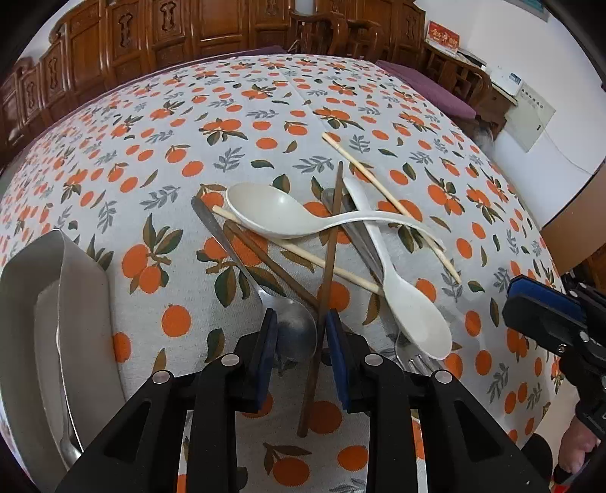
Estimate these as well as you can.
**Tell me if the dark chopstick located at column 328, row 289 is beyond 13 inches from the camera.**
no

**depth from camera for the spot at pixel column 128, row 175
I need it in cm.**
17.7 centimeters

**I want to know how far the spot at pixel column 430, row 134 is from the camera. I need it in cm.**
27.0 centimeters

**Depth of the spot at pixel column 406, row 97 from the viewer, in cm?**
33.7 centimeters

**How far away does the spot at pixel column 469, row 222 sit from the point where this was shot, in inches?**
7.6 inches

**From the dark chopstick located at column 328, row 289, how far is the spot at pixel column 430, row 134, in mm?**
291 millimeters

